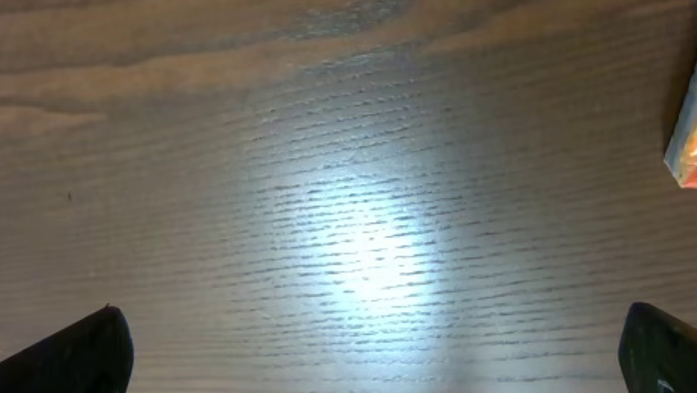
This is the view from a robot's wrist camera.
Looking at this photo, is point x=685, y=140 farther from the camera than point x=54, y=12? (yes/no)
no
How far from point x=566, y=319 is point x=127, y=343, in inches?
7.4
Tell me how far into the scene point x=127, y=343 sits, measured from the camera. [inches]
3.9
